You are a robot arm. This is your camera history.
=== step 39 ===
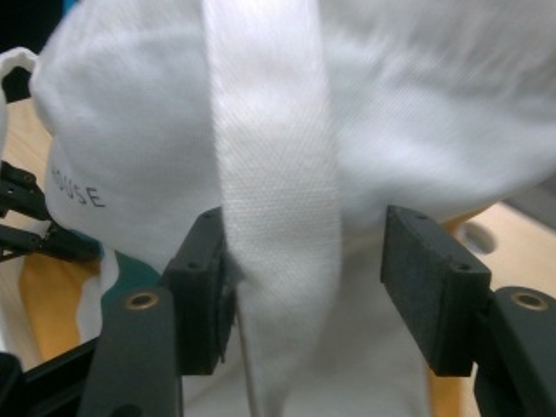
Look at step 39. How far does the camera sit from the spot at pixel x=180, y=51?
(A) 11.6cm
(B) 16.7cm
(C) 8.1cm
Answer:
(A) 11.6cm
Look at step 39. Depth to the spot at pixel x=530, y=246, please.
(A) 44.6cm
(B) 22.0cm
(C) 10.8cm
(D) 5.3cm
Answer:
(A) 44.6cm
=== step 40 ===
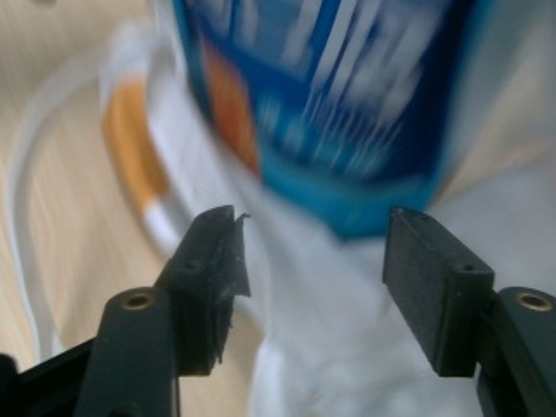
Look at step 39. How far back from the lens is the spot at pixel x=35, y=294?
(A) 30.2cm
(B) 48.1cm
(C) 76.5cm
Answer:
(A) 30.2cm
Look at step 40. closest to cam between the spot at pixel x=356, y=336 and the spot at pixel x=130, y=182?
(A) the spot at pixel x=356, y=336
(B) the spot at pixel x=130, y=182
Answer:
(A) the spot at pixel x=356, y=336
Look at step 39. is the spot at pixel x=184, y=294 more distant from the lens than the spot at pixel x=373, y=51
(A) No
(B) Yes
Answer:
(A) No
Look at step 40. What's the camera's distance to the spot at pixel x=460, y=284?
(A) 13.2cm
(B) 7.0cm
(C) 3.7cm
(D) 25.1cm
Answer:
(B) 7.0cm
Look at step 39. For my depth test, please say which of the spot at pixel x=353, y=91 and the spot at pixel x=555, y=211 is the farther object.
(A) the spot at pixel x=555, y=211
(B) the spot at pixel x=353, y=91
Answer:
(A) the spot at pixel x=555, y=211
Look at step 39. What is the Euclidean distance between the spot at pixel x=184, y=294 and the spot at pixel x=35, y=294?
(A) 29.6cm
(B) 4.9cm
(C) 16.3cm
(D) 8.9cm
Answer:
(A) 29.6cm
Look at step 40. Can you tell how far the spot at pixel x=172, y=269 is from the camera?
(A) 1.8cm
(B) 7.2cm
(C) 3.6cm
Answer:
(B) 7.2cm
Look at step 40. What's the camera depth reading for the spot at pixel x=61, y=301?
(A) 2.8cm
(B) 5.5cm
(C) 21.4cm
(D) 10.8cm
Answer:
(C) 21.4cm
